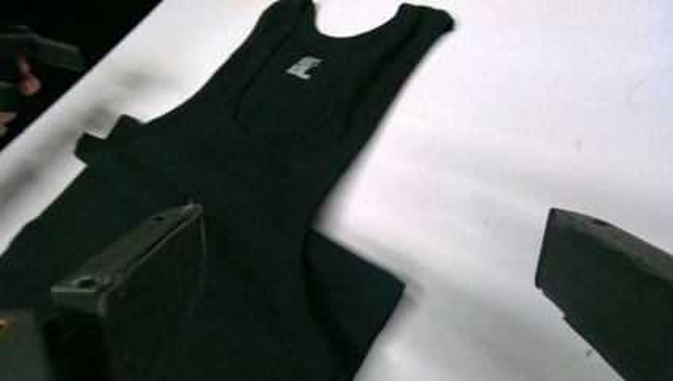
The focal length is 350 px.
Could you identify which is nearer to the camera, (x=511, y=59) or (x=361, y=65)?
(x=511, y=59)

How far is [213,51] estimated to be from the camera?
385mm

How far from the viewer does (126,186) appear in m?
0.303

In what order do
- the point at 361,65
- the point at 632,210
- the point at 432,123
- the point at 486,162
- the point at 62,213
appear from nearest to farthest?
the point at 632,210 < the point at 486,162 < the point at 432,123 < the point at 361,65 < the point at 62,213

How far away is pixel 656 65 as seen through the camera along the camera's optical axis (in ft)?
0.576

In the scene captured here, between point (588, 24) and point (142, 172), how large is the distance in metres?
0.348

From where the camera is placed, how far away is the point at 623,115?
16.9cm

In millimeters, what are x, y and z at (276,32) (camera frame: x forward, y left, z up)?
(342, 59, 157)

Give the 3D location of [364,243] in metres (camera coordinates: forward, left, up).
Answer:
(0.190, -0.016, -0.029)

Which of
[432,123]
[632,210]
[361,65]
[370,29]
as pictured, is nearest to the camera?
[632,210]

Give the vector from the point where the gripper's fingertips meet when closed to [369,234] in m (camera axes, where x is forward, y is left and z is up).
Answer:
(0.079, -0.009, -0.018)

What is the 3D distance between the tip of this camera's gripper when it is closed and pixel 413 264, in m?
0.074

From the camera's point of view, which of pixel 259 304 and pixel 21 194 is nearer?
pixel 259 304

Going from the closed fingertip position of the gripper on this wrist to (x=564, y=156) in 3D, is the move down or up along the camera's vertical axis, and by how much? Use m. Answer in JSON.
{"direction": "up", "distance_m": 0.024}

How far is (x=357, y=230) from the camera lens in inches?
7.71

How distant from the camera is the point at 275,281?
19.4cm

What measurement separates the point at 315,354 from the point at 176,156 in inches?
8.39

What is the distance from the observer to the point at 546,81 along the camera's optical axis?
0.197 m

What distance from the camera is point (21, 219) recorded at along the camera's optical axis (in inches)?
14.26

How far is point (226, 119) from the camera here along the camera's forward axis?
11.76 inches

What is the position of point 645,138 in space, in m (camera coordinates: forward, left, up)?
(0.160, -0.144, 0.024)

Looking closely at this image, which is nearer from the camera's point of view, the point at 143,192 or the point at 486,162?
the point at 486,162

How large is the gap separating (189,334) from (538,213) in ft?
0.648

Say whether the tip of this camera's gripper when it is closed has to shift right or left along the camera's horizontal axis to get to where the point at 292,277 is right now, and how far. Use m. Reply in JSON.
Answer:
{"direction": "left", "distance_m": 0.033}

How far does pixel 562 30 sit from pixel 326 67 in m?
0.163

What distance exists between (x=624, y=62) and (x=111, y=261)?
244 mm

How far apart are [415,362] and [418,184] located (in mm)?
92
